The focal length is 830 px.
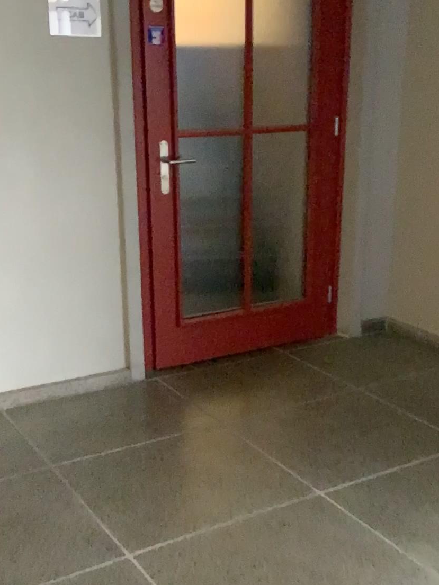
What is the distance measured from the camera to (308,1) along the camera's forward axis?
4092 millimetres

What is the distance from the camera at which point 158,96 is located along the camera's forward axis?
3.71 m

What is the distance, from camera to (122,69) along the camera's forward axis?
11.7ft

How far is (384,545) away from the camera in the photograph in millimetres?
2537

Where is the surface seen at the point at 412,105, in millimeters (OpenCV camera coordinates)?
(977, -949, 4262)

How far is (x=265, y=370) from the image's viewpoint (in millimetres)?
4022

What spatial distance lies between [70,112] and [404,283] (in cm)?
200

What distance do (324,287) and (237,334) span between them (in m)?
0.57

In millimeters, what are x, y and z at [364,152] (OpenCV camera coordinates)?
(762, -733, 4406)

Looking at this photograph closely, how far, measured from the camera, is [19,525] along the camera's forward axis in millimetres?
2670

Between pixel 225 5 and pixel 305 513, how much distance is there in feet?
9.36

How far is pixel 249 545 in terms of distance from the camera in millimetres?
2549

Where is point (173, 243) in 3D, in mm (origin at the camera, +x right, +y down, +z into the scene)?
(-214, -229, 3980)

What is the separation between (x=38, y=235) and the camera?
3.53m

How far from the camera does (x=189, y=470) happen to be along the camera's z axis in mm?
3040

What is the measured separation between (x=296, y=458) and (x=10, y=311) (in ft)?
4.45
